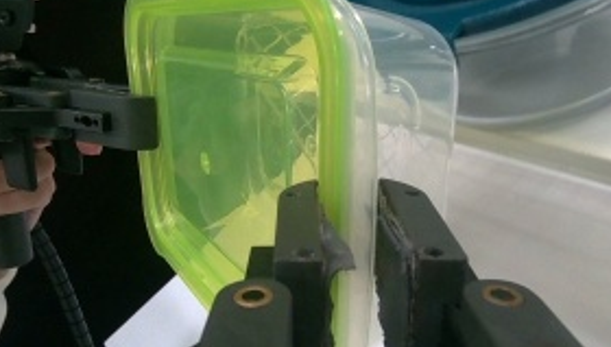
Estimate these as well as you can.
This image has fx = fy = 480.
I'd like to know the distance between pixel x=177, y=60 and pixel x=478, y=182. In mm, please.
approximately 340 millimeters

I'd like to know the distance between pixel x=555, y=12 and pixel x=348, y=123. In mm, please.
approximately 105 millimeters

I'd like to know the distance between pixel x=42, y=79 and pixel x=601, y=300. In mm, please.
approximately 374 millimeters

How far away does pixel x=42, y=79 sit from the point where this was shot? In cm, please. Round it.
approximately 25 centimeters

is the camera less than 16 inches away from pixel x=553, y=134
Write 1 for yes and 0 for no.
1

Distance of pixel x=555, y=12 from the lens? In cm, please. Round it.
approximately 15 centimeters

